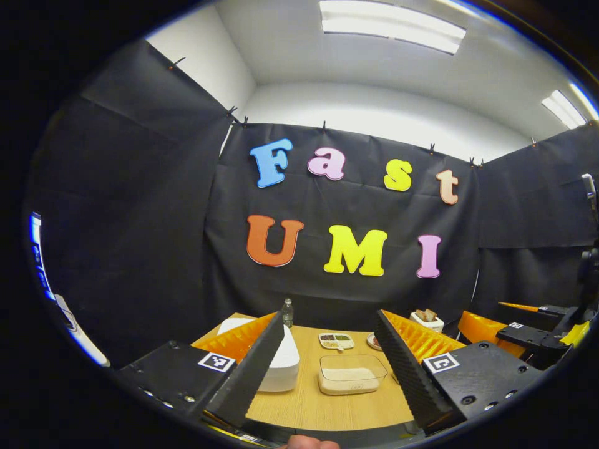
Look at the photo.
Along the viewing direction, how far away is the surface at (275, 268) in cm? 104.6
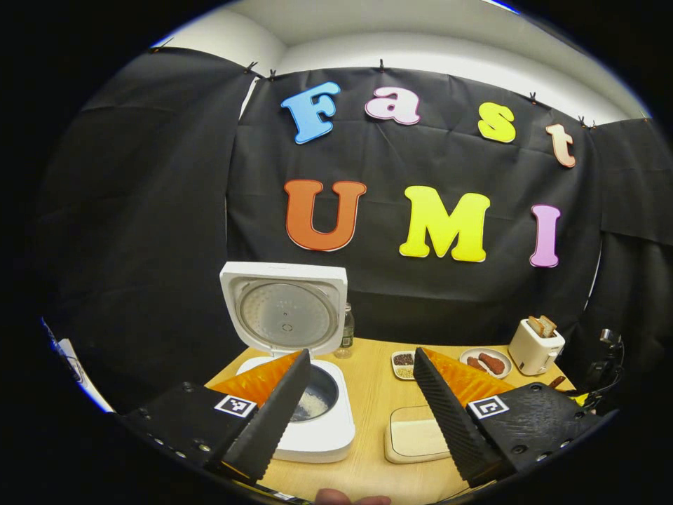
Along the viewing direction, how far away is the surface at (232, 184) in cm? 84.8
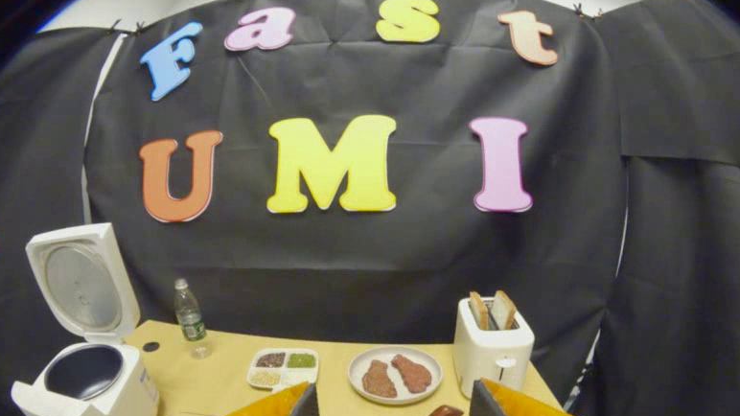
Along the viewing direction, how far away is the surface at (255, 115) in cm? 86.4
